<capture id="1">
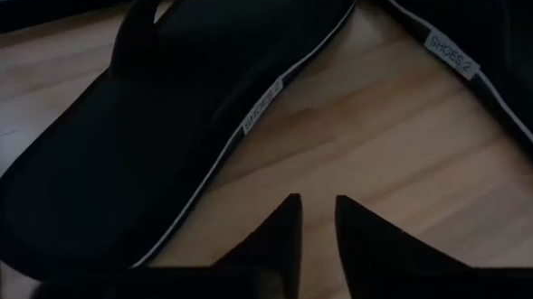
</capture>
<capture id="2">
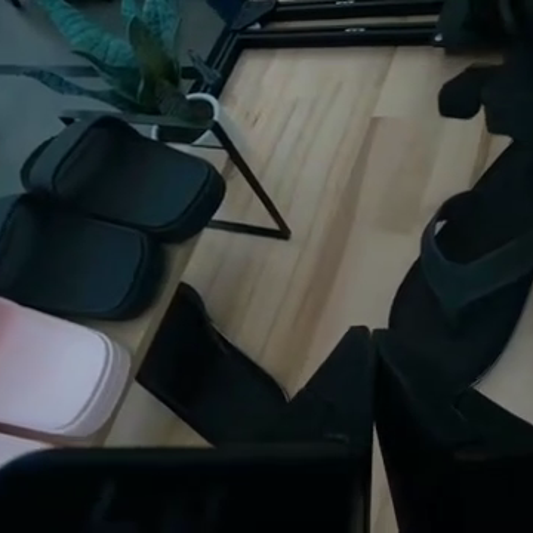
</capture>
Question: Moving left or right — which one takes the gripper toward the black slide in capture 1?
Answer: right

